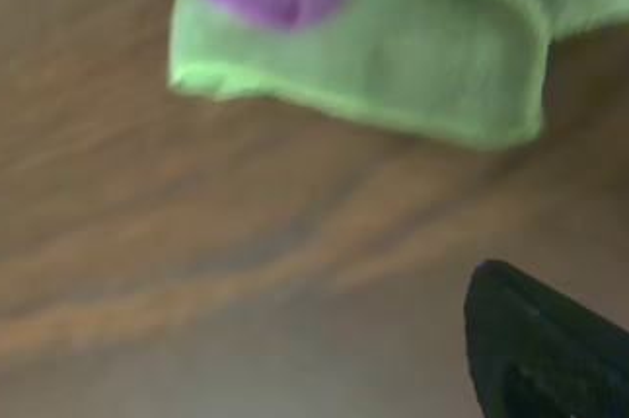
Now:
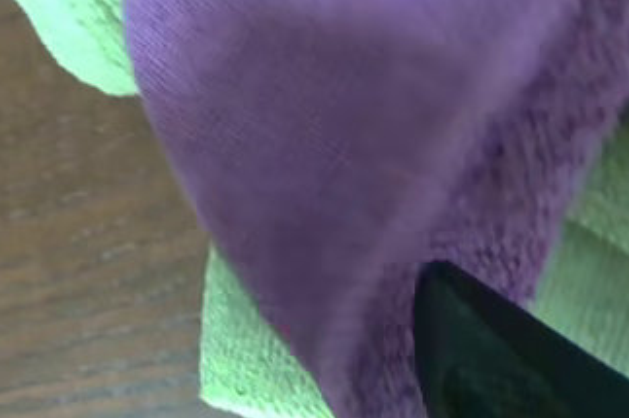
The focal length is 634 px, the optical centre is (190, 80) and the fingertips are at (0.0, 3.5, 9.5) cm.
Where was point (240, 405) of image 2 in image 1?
[188, 65]
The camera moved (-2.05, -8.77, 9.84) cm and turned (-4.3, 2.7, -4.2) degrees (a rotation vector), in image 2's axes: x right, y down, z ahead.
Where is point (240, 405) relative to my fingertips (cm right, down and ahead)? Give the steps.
Same point in image 1: (188, 65)
Lens distortion: small
With the camera's turn undone = (188, 65) rotated by (4.3, -2.7, 4.2) degrees = (161, 16)
Disparity in y = 16 - 405 = -389 px
Pixels from centre = 16 - 80 = -64 px
Depth = (focal length * move down - pixels from centre * move ahead) / disparity = (634 * (-8.77) - (-64) * 9.84) / (-389) = (-5560.18 - (-629.76)) / (-389) = -4930.42 / (-389) = 12.7 cm
Right of the camera = (x - centre x) * depth / focal length = (240 - 190) * 12.7 / 634 = 1.0 cm
Down from the camera = (y - centre y) * depth / focal length = (405 - 80) * 12.7 / 634 = 6.5 cm
From the fingertips = (right, down, depth) - fingertips = (1.0, 6.5, 12.7) - (0.0, 3.5, 9.5) = (1.0, 3.0, 3.2) cm
Would closing now pinch that exact spot? no
